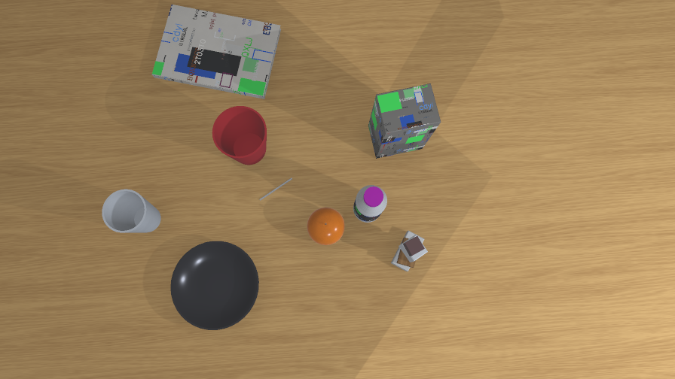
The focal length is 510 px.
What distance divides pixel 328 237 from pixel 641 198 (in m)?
0.57

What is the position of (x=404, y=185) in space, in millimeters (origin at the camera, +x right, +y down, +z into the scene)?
(121, -7, 918)

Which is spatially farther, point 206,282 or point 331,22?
point 331,22

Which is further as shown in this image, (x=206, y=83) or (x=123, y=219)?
(x=206, y=83)

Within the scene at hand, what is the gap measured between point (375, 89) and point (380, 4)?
174mm

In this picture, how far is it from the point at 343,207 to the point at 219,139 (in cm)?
24.3

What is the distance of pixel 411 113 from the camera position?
0.78 meters

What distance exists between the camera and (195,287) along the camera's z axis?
874mm

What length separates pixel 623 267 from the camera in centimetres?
89.8

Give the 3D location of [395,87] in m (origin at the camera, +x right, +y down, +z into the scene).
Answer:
(0.109, -0.190, 0.951)

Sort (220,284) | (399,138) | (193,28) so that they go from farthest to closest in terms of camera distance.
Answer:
(193,28) > (220,284) > (399,138)

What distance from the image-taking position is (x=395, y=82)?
3.126 ft

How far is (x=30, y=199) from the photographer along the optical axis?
0.90m

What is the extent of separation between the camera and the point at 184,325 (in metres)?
0.87

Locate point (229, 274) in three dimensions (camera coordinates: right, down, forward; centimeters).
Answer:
(-18.6, 14.7, 87.9)

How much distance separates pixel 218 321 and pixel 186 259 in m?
0.12

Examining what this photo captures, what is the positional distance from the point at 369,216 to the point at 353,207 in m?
0.07

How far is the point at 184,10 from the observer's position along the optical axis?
3.136 ft

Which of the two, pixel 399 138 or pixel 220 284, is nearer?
pixel 399 138

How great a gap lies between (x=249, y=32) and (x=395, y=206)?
0.42 metres

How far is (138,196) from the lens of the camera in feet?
2.71

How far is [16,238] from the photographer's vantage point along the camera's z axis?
88.8 centimetres

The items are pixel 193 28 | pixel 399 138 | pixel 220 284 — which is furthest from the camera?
pixel 193 28
